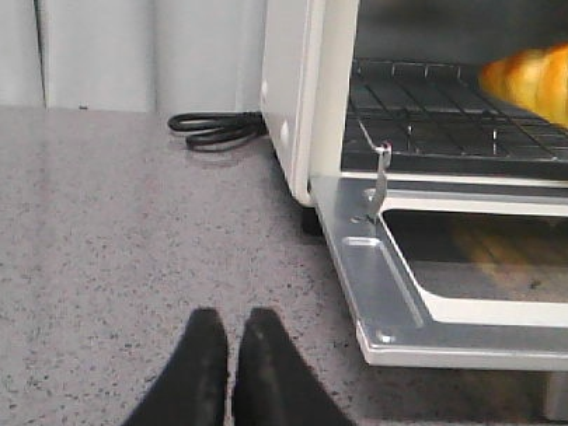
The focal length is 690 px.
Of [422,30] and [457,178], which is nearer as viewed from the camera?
[457,178]

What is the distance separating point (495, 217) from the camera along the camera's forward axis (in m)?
0.384

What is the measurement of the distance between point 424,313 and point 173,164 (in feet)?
0.973

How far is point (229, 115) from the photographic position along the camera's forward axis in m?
0.614

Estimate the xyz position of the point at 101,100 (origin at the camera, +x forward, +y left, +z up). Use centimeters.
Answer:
(65.5, 17.7, 10.9)

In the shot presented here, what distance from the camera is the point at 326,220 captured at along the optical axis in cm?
34.9

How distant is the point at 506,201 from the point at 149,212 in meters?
0.214

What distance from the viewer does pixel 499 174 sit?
1.382 ft

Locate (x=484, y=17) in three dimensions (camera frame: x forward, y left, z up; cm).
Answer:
(58.9, -16.9, 16.5)

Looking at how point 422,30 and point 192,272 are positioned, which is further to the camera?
point 422,30

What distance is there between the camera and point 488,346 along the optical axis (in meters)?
0.260

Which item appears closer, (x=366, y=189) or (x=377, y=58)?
(x=366, y=189)

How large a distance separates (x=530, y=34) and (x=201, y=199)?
1.072ft

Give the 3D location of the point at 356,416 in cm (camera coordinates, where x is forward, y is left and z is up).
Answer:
(27.7, -2.8, -7.8)

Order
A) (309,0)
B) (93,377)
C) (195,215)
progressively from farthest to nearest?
1. (195,215)
2. (309,0)
3. (93,377)

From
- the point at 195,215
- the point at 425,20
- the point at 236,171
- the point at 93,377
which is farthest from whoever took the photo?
the point at 425,20

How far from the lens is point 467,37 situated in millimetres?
594

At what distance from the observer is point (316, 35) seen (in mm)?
361

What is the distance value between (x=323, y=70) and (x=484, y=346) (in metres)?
0.174

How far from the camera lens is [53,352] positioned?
295mm

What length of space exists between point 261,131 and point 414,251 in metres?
0.241

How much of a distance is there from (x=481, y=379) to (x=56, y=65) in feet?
1.607

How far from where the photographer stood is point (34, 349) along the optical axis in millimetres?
296
